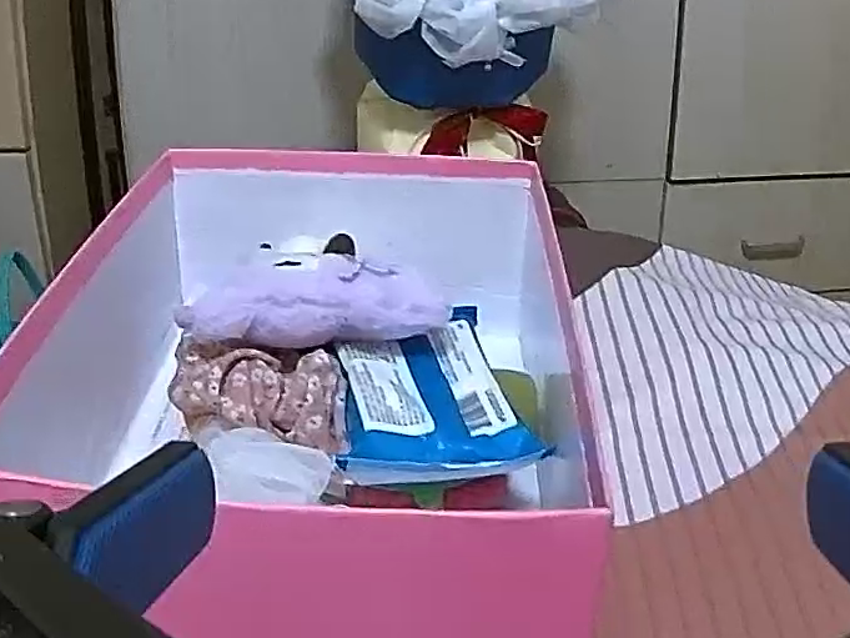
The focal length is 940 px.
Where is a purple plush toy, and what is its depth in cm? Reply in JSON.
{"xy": [292, 300], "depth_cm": 37.5}
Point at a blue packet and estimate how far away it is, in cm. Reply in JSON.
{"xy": [431, 412], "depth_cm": 37.0}
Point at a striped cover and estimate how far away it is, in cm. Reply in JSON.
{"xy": [709, 361], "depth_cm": 50.8}
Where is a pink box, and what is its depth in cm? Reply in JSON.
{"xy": [286, 598], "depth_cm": 24.6}
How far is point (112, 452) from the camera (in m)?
0.395
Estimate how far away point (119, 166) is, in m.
1.143
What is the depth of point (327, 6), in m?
1.071
